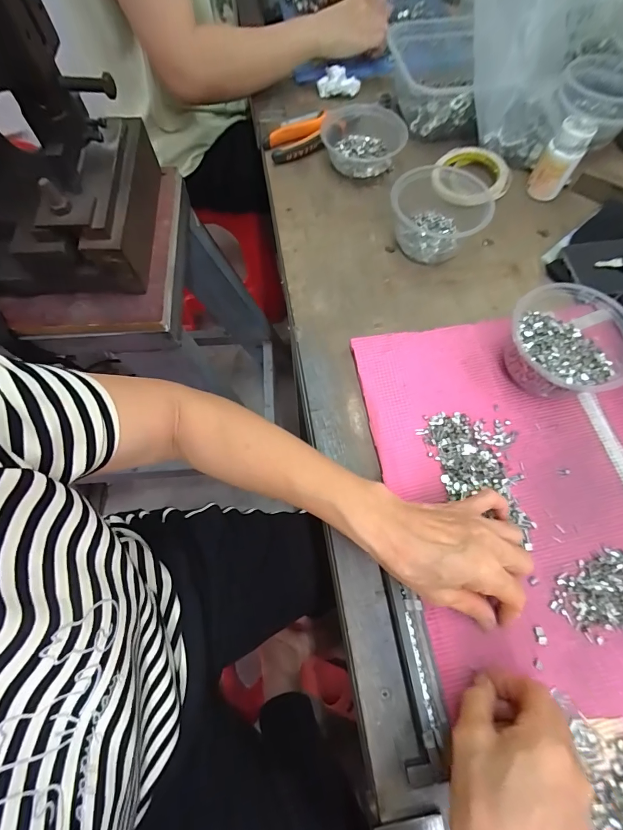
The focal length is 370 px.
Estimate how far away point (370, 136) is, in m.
0.50
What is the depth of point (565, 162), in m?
0.45
